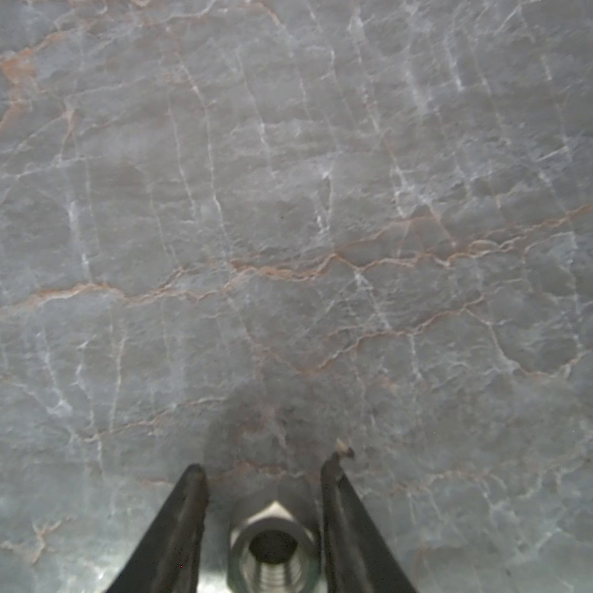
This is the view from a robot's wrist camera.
Q1. Report the depth value at the silver nut at 273,555. Tell me briefly.
A1. 94 mm, roughly.

Q2. What planar move lines the claw up with the silver nut at 273,555, no forward motion? Tell me briefly.
A2. Adjust 4 mm right and 15 mm down.

